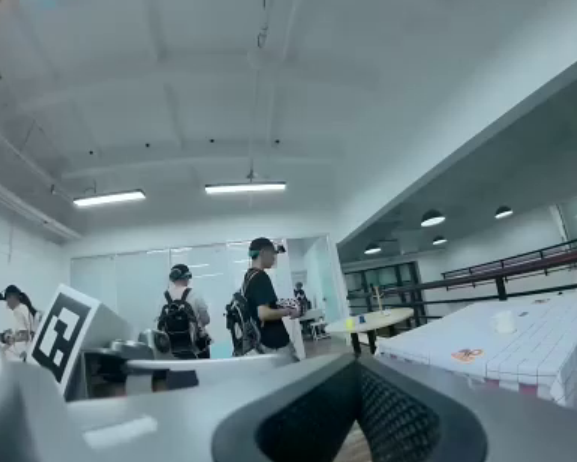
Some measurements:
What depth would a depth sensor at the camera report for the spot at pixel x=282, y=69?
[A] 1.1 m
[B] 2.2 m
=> B
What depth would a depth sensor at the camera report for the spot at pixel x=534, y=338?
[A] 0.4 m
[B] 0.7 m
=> A
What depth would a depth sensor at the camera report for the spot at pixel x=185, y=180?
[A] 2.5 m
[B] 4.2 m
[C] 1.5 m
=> B
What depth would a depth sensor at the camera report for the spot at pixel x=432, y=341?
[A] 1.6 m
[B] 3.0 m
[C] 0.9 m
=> C
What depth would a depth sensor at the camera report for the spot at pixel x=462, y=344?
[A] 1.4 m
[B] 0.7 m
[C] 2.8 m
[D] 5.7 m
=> B
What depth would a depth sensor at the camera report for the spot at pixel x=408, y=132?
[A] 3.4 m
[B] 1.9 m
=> B
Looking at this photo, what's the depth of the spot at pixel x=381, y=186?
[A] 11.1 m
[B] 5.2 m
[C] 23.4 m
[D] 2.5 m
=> D
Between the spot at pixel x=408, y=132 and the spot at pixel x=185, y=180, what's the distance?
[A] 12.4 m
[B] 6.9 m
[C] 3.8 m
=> C
